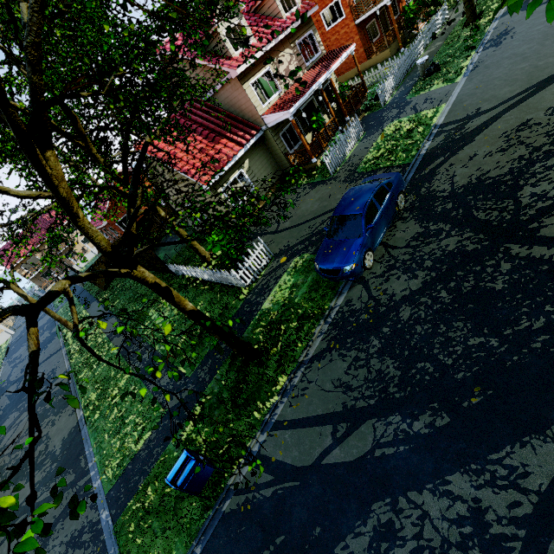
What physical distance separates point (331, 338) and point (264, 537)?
4488 mm

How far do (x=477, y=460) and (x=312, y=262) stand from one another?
726cm

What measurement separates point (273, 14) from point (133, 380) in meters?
21.3

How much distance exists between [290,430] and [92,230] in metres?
6.20

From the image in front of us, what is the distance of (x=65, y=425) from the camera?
1307cm

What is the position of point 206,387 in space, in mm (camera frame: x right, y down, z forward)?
(-2340, 3661, 9188)

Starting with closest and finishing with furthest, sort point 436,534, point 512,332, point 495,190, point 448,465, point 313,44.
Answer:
point 436,534, point 448,465, point 512,332, point 495,190, point 313,44

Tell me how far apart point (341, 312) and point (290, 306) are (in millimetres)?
1974

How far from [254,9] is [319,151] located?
31.1 ft

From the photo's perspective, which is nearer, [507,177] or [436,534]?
[436,534]

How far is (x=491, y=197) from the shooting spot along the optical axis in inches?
310

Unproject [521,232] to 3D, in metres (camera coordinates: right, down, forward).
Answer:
(5.88, -1.07, 6.66)

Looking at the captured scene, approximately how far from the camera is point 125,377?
12695mm

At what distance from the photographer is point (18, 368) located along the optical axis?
25438 mm

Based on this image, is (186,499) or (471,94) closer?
(186,499)

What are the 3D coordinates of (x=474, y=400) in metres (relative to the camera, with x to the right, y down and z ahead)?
(3.57, 2.23, 5.00)

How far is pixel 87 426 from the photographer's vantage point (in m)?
11.8

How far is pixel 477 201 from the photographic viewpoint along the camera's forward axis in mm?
8086

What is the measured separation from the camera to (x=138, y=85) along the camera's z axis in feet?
17.8

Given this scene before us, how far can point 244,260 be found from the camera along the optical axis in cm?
1235

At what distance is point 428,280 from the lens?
7227mm

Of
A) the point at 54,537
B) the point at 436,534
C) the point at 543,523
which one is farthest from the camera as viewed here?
the point at 54,537

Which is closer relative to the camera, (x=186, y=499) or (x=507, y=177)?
(x=186, y=499)
